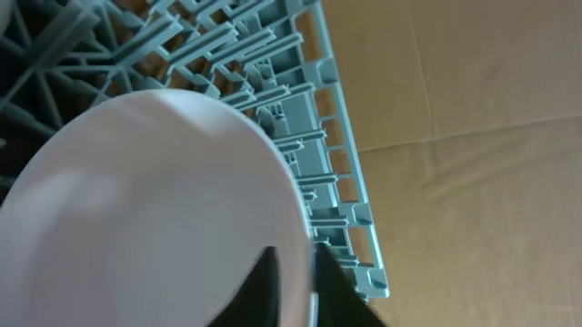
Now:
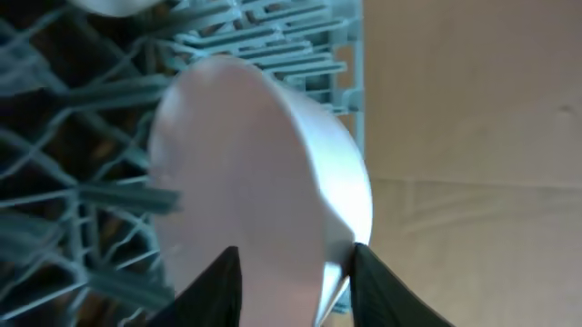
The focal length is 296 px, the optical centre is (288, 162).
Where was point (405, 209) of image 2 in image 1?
[424, 174]
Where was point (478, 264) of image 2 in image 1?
[521, 221]
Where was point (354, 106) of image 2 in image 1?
[328, 78]
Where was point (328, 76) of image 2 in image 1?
[295, 51]
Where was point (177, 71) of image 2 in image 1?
[87, 95]
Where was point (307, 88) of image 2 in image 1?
[276, 71]
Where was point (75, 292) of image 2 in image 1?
out of view
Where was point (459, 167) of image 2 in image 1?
[476, 115]
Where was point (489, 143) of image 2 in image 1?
[507, 79]
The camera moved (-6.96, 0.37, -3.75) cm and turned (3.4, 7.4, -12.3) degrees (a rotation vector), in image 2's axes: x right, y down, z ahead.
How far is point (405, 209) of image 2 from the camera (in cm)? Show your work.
Same point in image 1: (424, 174)
Lens distortion: small
With the camera's turn undone = (424, 174) rotated by (-3.4, -7.4, 12.3) degrees = (374, 214)
Parallax in x = 374 - 405 = -31 px
Pixels from centre = 374 - 288 = 86 px
Depth = (focal length · move right - pixels from centre · move ahead) / parallax = (296 · (-6.96) - 86 · (-3.75)) / (-31) = (-2060.16 - (-322.5)) / (-31) = -1737.66 / (-31) = 56.1 cm
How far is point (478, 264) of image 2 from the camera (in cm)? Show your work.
Same point in image 1: (521, 221)
Lens distortion: small
With the camera's turn undone = (521, 221) rotated by (-3.4, -7.4, 12.3) degrees = (450, 275)
Parallax in x = 450 - 478 = -28 px
Pixels from centre = 450 - 288 = 162 px
Depth = (focal length · move right - pixels from centre · move ahead) / parallax = (296 · (-6.96) - 162 · (-3.75)) / (-28) = (-2060.16 - (-607.5)) / (-28) = -1452.66 / (-28) = 51.9 cm
